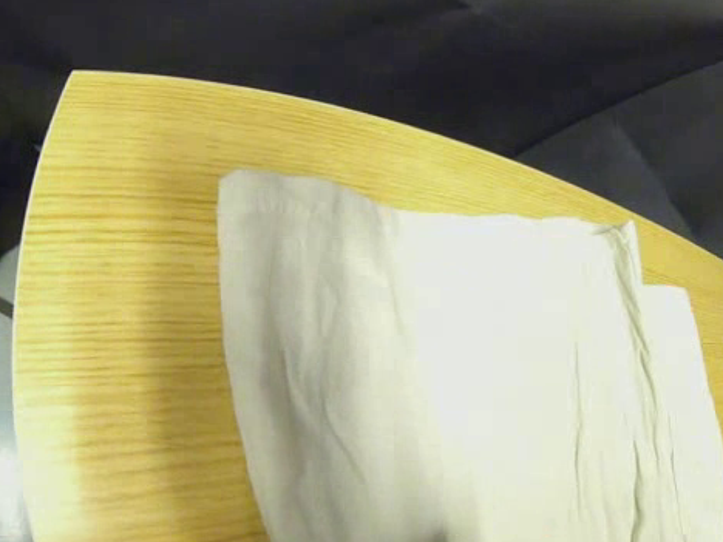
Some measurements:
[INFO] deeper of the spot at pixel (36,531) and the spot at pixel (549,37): spot at pixel (549,37)
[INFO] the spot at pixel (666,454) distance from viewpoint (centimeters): 28.8
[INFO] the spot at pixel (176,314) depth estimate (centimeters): 16.4
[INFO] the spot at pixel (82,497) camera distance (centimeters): 12.2
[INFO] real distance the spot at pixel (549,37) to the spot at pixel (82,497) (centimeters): 59.2
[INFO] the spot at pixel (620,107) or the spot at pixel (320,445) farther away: spot at pixel (620,107)
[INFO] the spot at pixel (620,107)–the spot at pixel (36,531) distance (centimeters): 68.3
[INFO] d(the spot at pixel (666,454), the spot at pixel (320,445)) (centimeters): 27.9
